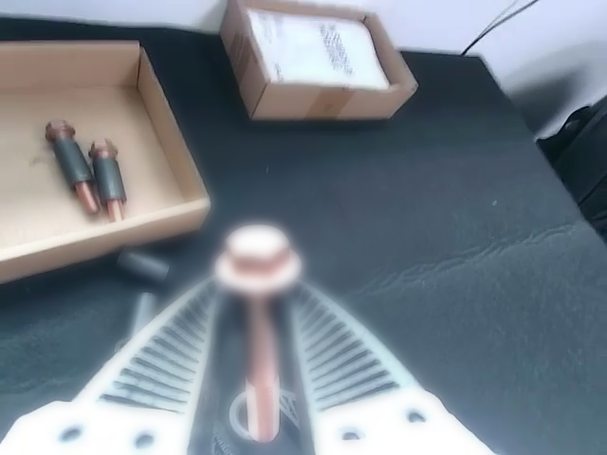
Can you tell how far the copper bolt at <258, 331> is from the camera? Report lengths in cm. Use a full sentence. From the lens, the copper bolt at <258, 331> is about 13 cm away.
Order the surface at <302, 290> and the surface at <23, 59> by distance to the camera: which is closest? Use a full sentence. Looking at the surface at <302, 290> and the surface at <23, 59>, the camera sits closer to the surface at <302, 290>.
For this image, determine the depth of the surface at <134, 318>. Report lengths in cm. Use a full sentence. The distance from the camera to the surface at <134, 318> is 30 cm.
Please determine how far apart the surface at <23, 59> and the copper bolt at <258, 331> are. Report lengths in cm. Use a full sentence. The actual distance between the surface at <23, 59> and the copper bolt at <258, 331> is close to 35 cm.
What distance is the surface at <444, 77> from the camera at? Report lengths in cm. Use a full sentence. The picture puts the surface at <444, 77> at a depth of 72 cm.
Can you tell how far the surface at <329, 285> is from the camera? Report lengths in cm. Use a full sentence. Measured from the camera, the surface at <329, 285> is 41 cm away.
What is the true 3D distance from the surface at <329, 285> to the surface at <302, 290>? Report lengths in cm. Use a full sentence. The vector from the surface at <329, 285> to the surface at <302, 290> has a length of 29 cm.
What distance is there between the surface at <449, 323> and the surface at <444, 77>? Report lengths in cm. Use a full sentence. The distance from the surface at <449, 323> to the surface at <444, 77> is 45 cm.
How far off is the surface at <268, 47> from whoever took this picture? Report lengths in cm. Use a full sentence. Seen from the camera, the surface at <268, 47> lies at a depth of 46 cm.
